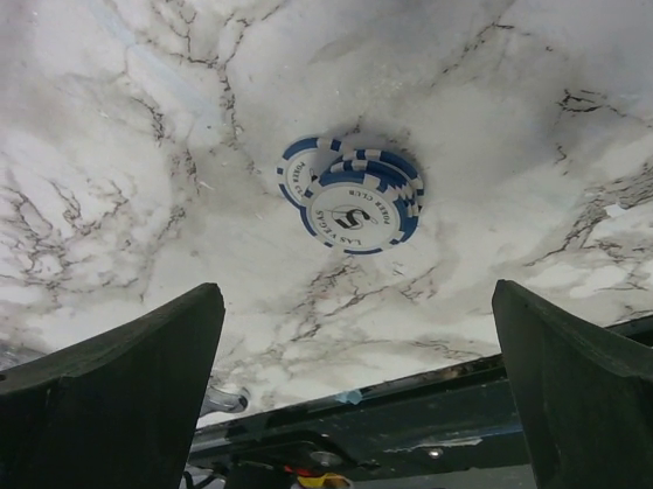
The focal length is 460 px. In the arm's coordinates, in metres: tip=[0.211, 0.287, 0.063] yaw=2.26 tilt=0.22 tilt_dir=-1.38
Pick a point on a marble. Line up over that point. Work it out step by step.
Marble: pixel (562, 90)
Going straight down, the gripper lands at: (376, 227)
Offset right in the picture: about 0.056 m
Offset up in the picture: about 0.049 m
Picture right, in the arm's axes = (cos(yaw), sin(yaw)) = (cos(2.26), sin(2.26)) = (-0.636, 0.772)
Picture up, in the arm's axes = (-sin(yaw), cos(yaw)) = (-0.772, -0.636)
Move = offset right * picture right + offset up * picture up = 0.056 * (-0.636, 0.772) + 0.049 * (-0.772, -0.636) = (-0.073, 0.012) m
Goal = tip + move = (0.211, 0.287) + (-0.073, 0.012) = (0.138, 0.299) m
Length of the move = sqrt((-0.073)^2 + 0.012^2) = 0.074 m
Lined up before the move (within 0.02 m)? 0.074 >= 0.02, so no
